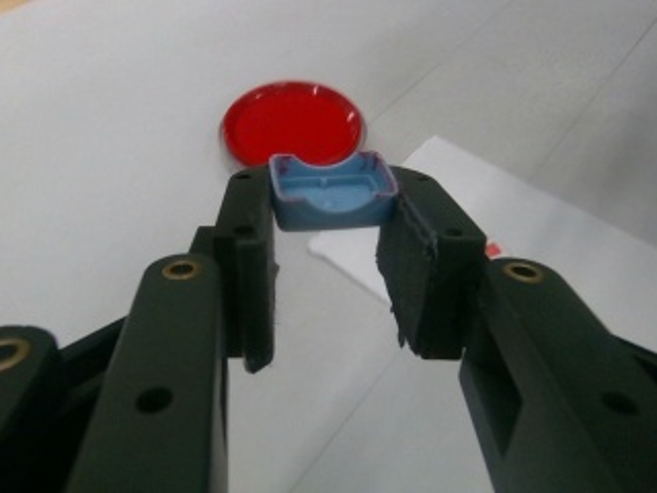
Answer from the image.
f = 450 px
**Question:** Estimate how far from the lens point (372, 292) is. Answer in centimeters.
**Answer:** 19.9 centimetres.

**Question:** Estimate how far from the lens point (128, 74) is. Answer in centimeters.
**Answer:** 28.7 centimetres.

**Question:** Estimate how far from the lens the small blue cap at (333, 192) is. Answer in centimeters.
**Answer:** 8.6 centimetres.

**Question:** Estimate how far from the lens point (616, 222) is. Answer in centimeters.
**Answer:** 22.9 centimetres.

